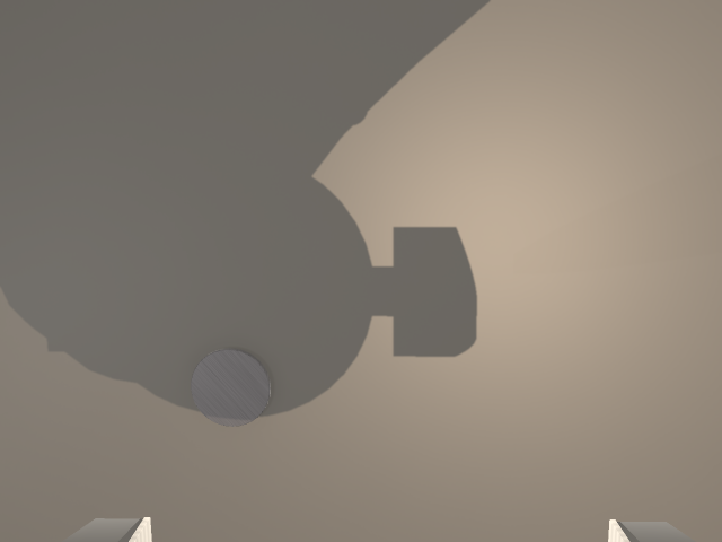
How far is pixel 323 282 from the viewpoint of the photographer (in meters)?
0.197

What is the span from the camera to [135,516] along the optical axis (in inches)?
8.42

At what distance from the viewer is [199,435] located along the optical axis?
0.682ft

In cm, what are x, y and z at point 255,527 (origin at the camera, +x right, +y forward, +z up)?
(-3.5, 21.2, -8.6)

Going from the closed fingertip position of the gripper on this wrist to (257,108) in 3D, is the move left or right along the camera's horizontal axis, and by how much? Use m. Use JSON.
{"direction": "left", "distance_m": 0.034}

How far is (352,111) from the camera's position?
189 millimetres

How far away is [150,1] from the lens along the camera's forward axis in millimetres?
188

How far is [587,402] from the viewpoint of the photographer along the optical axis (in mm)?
198

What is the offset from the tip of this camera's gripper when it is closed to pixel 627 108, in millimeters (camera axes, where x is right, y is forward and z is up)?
(75, 88, 86)

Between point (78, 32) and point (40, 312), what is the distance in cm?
8.8

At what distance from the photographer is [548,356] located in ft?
0.644

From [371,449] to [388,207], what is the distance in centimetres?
7.8

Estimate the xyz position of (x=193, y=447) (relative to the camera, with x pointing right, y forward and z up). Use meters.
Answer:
(-0.055, 0.209, -0.058)

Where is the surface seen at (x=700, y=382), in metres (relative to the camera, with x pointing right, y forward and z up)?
(0.104, 0.195, -0.034)

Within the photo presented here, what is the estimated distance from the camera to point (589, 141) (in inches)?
7.31

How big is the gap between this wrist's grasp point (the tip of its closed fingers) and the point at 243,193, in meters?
0.124

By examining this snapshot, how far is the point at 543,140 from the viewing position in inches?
7.35

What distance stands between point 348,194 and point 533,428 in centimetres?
9.4

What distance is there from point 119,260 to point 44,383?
0.050 meters

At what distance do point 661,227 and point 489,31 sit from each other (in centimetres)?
7.7

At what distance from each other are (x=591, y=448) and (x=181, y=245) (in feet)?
0.473
